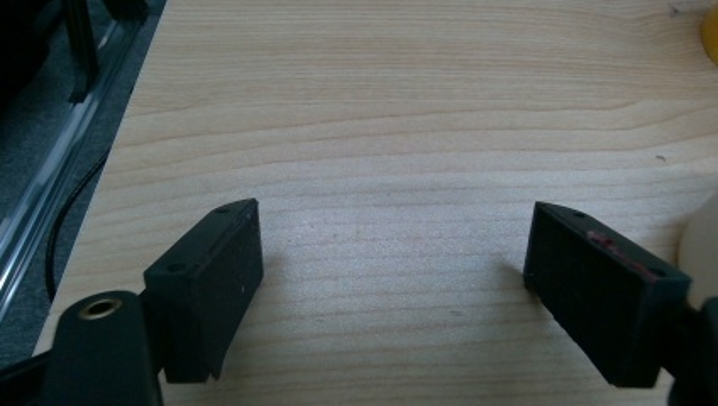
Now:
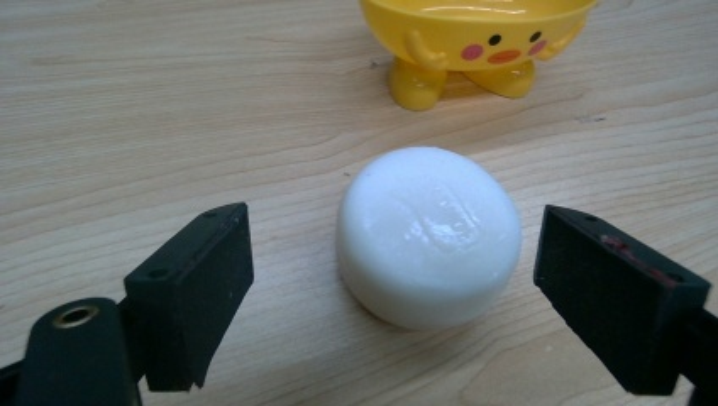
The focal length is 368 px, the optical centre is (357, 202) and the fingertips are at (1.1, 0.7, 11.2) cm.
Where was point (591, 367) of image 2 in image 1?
out of view
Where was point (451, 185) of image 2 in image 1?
out of view
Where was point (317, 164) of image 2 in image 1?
[615, 137]
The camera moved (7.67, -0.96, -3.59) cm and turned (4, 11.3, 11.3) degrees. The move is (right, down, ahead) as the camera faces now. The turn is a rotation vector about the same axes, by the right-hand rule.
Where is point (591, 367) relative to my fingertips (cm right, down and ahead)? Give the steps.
In image 1: out of view, so can't triangulate
Depth by eye ~ 13.5 cm
Right of the camera ~ 8.7 cm
Down from the camera ~ 6.2 cm
From the fingertips = (right, down, depth) - fingertips = (8.7, 6.2, 13.5) - (1.1, 0.7, 11.2) = (7.6, 5.5, 2.3) cm
Between the fingers? no
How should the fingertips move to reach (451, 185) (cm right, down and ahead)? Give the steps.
In image 1: out of view, so can't triangulate
Depth by eye ~ 12.8 cm
Right of the camera = (x - centre x) * depth / focal length = (451 - 357) * 12.8 / 368 = 3.3 cm
Down from the camera = (y - centre y) * depth / focal length = (185 - 202) * 12.8 / 368 = -0.6 cm
From the fingertips = (right, down, depth) - fingertips = (3.3, -0.6, 12.8) - (1.1, 0.7, 11.2) = (2.2, -1.3, 1.6) cm
Between the fingers? no
